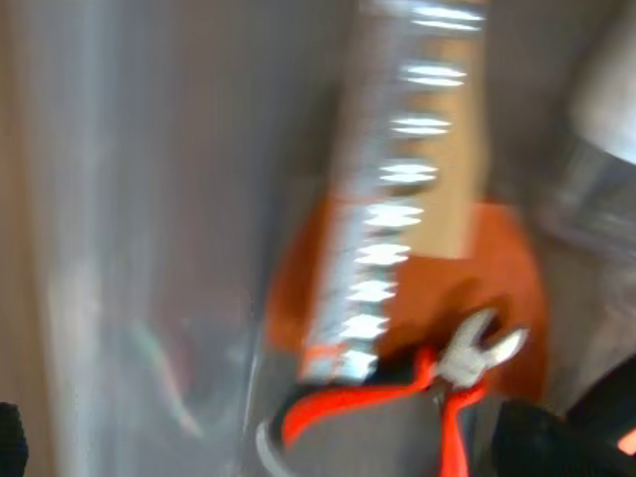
1. How far away from the viewer does the surface at (8,222) sit? Roughly is fine.
23 cm
2. The surface at (150,57) is it farther from camera than the surface at (190,266)?
Nope
3. farther from camera: the surface at (274,168) than the surface at (447,11)?
Yep
4. Looking at this photo, is the surface at (165,197) farther from the camera than the surface at (42,434)?
Nope
5. The surface at (165,197) and the surface at (150,57): distance? Roughly is fine.
5 cm
